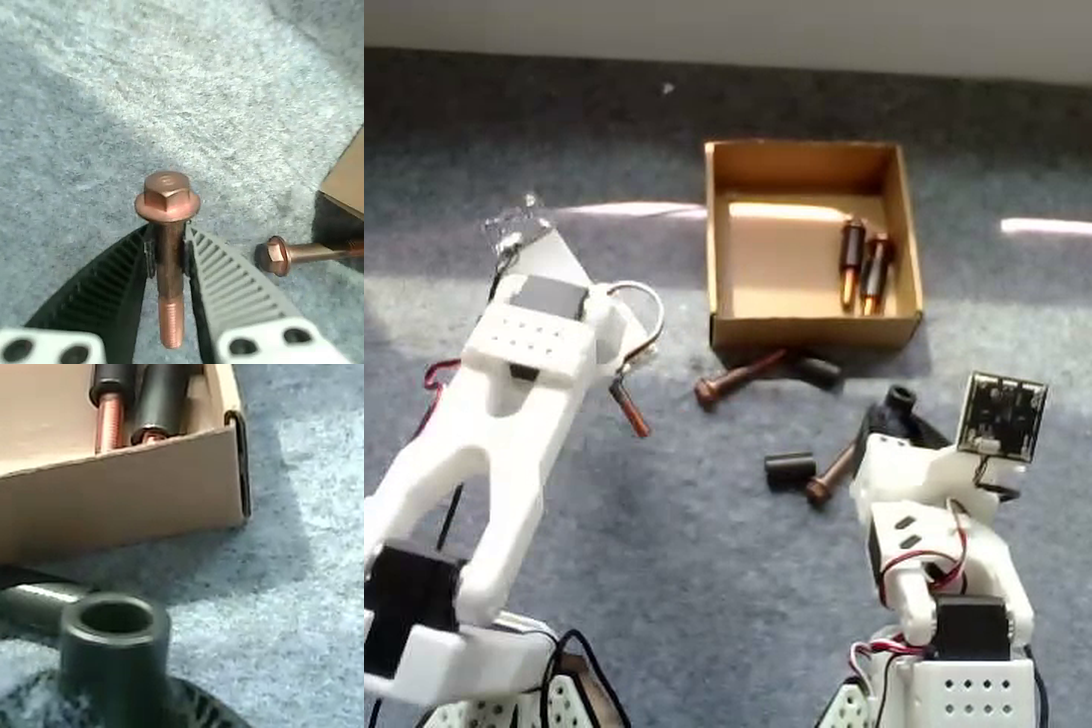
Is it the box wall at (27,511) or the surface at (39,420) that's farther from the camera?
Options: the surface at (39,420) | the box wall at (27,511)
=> the surface at (39,420)
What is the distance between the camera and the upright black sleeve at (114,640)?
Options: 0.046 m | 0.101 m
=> 0.101 m
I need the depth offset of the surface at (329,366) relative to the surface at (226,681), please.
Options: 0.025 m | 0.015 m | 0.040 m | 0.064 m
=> 0.064 m
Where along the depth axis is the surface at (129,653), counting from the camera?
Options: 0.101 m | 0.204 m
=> 0.101 m
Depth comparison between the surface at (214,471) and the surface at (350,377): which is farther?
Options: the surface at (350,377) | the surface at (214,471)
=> the surface at (350,377)
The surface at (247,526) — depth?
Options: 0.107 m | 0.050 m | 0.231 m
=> 0.231 m
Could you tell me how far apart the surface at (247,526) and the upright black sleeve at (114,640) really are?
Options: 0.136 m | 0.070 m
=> 0.136 m
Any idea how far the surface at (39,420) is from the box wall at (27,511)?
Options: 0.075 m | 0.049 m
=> 0.075 m
